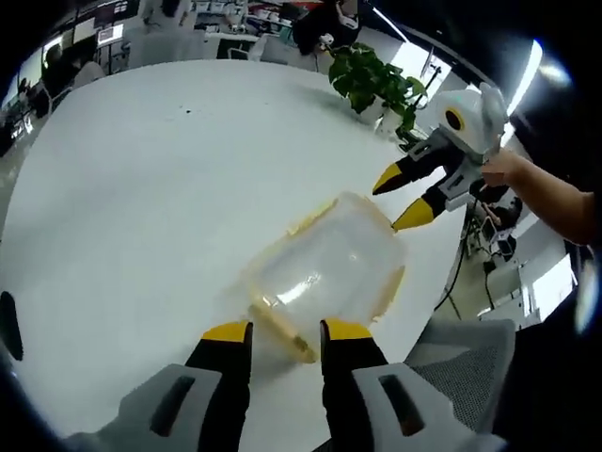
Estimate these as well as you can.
The potted plant located at x=376, y=80 — depth? Answer in cm.
Answer: Roughly 45.8 cm.
Camera-to-point x=217, y=264 range? Answer in cm.
Answer: Roughly 19.9 cm.
Which lies at the greater depth: point x=198, y=129 or point x=199, y=188?
Answer: Point x=198, y=129.
